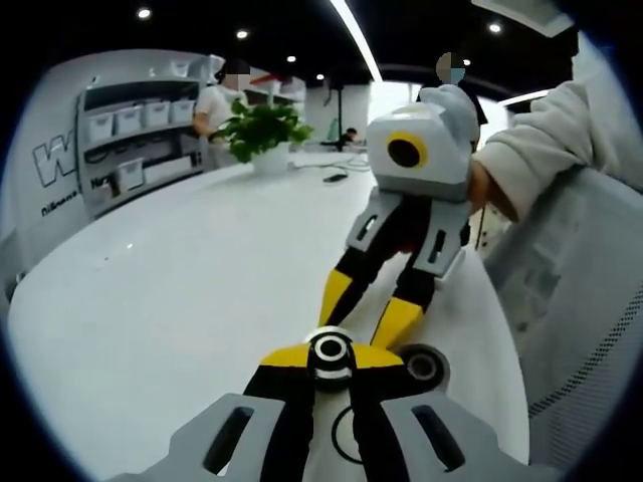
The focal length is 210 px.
**Question:** Not the pixel distance, the real one: how far is the wheel at (331,351) from the point at (176,338)?
**Answer:** Close to 13.4 centimetres.

**Question:** which one is more distant the point at (407,91) or the wheel at (331,351)
**Answer:** That would be the point at (407,91).

**Question:** Is the point at (233,192) nearer to the camera than the point at (324,363), or the other way round?
**Answer:** The point at (324,363), it seems.

**Question:** Estimate the real-world distance between the point at (177,124) and the point at (233,192).
**Answer:** Somewhere around 185.9 centimetres.

**Question:** Find the distance between the point at (176,338) and the camera.
**Answer:** Roughly 13.5 centimetres from the viewpoint.

**Question:** What's the depth to the point at (177,124)?
**Answer:** About 146.5 centimetres from the camera.

